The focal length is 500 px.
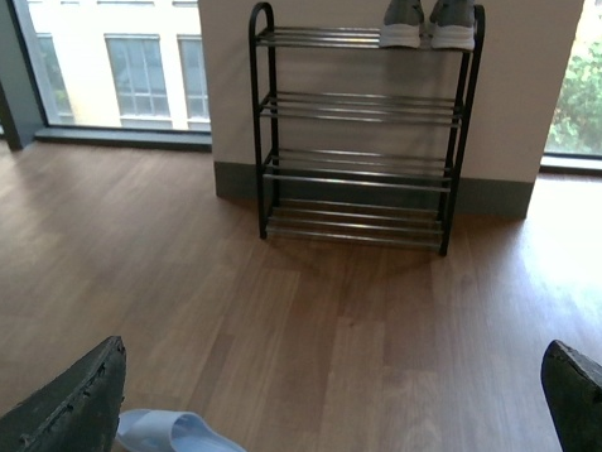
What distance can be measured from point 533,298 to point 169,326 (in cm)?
74.0

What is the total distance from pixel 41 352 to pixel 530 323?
0.922 m

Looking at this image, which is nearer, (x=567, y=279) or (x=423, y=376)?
(x=423, y=376)

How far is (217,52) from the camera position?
49.25 inches

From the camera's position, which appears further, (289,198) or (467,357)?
(289,198)

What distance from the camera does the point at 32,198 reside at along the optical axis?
1.387 meters

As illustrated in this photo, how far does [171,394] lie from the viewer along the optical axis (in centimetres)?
81.6

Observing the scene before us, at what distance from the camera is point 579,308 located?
1.018 meters

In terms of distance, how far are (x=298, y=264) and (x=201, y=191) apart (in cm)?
45.6

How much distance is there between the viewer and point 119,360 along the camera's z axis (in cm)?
9.3

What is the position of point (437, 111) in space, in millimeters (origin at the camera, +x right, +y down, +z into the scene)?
(334, -280, 1245)

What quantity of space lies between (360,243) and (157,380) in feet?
1.906

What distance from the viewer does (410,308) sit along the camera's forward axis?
1004mm

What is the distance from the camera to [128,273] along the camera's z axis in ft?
3.602

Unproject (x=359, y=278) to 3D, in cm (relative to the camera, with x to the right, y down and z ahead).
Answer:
(12.5, 11.4, 109.1)

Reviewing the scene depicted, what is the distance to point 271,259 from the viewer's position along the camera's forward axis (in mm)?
1150

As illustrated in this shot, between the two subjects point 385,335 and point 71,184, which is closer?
point 385,335
